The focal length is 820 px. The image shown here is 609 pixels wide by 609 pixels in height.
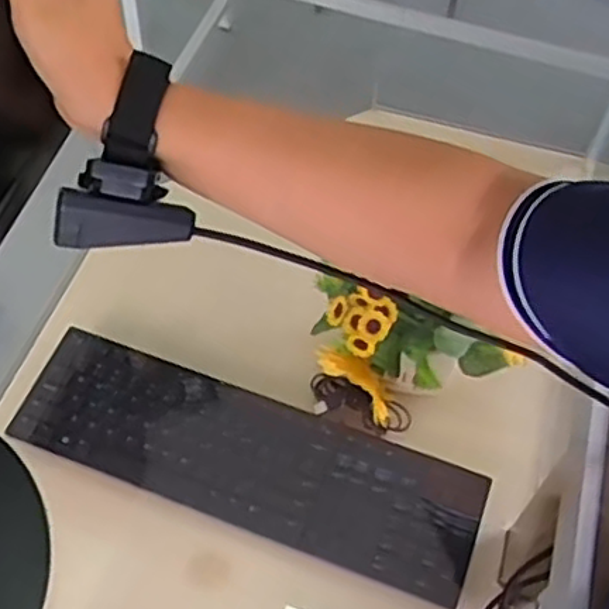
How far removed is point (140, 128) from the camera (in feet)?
1.375

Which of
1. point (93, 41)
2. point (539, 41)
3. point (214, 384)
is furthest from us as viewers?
point (539, 41)

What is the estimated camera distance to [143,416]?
2.560 feet

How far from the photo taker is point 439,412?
2.548ft

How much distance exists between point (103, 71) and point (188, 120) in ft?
0.156

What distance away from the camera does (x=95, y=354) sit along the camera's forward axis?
816mm

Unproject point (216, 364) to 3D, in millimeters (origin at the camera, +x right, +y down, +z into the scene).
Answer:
(-87, 59, 814)

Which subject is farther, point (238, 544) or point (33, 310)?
point (33, 310)

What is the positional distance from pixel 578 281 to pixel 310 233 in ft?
0.494

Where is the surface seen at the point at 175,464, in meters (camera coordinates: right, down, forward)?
(-0.119, 0.148, 0.759)

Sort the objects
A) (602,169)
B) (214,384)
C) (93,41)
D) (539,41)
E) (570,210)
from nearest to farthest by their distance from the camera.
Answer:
(570,210) < (93,41) < (214,384) < (602,169) < (539,41)

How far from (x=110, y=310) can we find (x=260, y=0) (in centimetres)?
141.5

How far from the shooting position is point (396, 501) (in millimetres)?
741

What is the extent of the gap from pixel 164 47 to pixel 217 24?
184mm

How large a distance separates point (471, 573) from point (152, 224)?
47.2 cm

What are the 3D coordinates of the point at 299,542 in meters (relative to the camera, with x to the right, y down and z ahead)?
(-0.004, 0.208, 0.717)

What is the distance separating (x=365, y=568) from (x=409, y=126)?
0.543m

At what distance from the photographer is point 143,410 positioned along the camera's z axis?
783 mm

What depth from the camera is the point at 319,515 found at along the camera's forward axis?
2.408ft

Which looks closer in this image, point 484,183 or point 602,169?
point 484,183

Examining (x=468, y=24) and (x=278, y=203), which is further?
(x=468, y=24)

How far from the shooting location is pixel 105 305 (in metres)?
0.803

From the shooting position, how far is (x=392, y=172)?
42.6cm
